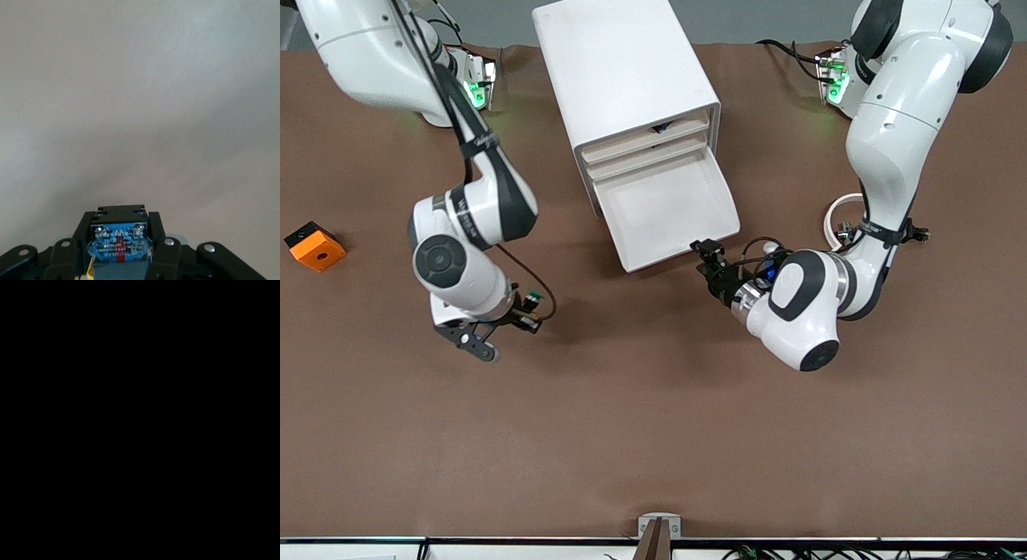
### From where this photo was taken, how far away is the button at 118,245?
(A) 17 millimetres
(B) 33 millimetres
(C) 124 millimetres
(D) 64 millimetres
C

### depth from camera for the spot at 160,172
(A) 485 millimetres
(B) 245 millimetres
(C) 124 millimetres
B

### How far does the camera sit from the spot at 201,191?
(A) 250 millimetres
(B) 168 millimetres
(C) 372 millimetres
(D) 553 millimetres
A

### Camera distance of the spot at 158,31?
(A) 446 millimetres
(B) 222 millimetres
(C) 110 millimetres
B

